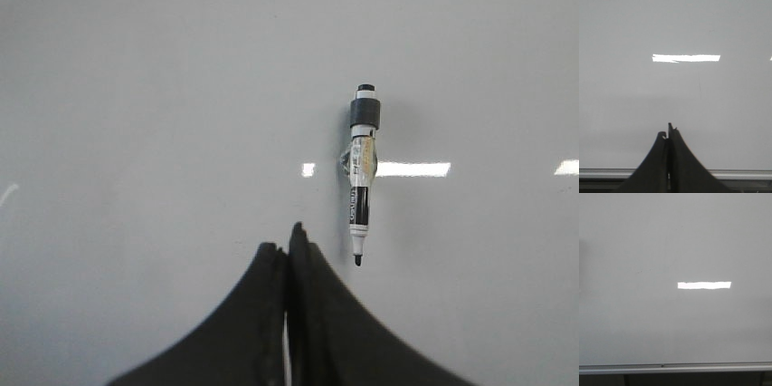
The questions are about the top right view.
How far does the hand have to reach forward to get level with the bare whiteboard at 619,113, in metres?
Looks like 0.228 metres.
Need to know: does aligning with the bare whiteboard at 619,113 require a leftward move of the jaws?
yes
